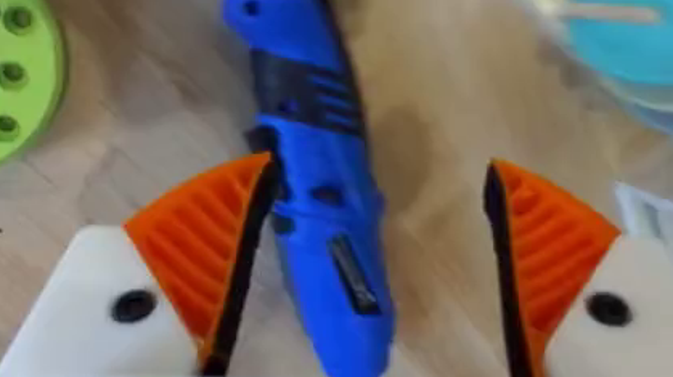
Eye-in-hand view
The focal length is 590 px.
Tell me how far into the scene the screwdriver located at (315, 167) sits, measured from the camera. about 9.8 in
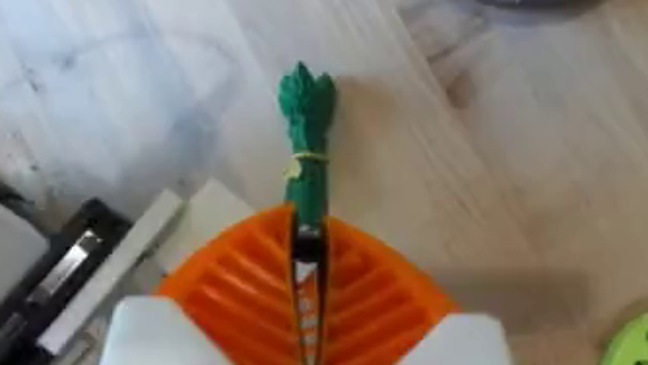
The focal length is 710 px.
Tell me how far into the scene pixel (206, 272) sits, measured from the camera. about 6.8 in
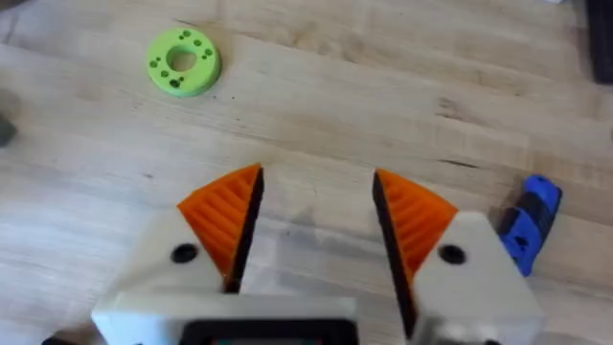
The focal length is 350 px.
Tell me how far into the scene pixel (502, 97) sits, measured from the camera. about 18.7 in
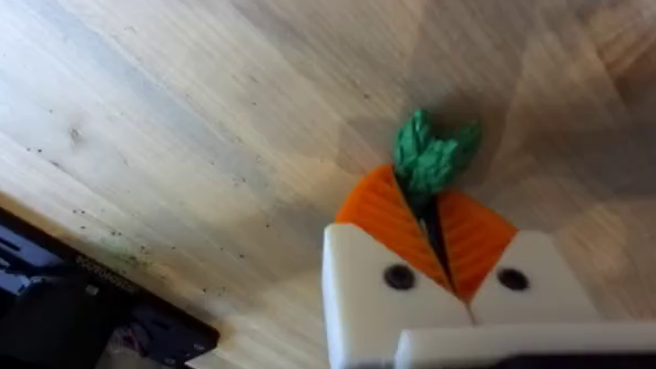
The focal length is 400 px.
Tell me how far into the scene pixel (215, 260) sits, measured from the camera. about 9.8 in
